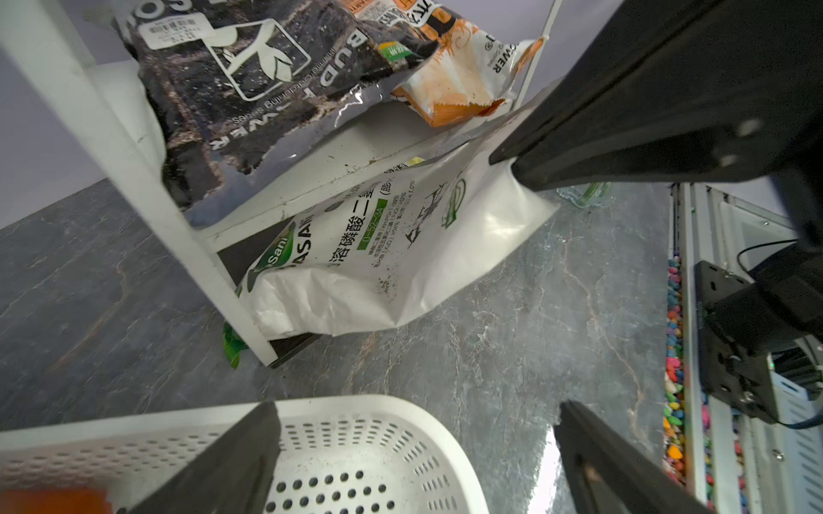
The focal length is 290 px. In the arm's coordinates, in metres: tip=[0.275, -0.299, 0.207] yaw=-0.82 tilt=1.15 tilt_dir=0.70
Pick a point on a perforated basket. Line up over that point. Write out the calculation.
Perforated basket: pixel (370, 455)
Going straight down, the gripper lands at: (393, 469)
Offset right in the image ≈ -0.019 m
Offset up in the image ≈ 0.009 m
Image right, in the arm's axes = (cos(yaw), sin(yaw)) = (cos(-0.82), sin(-0.82)) = (0.682, -0.731)
Image up, in the arm's axes = (-sin(yaw), cos(yaw)) = (0.731, 0.682)
Move = offset right × image right + offset up × image up = -0.019 × (0.682, -0.731) + 0.009 × (0.731, 0.682) = (-0.006, 0.020) m
New position = tip + move = (0.275, -0.299) + (-0.006, 0.020) = (0.269, -0.279) m
Length of the move = √((-0.006)² + 0.020²) = 0.021 m
Lined up before the move (within 0.02 m)? 0.021 ≥ 0.02, so no
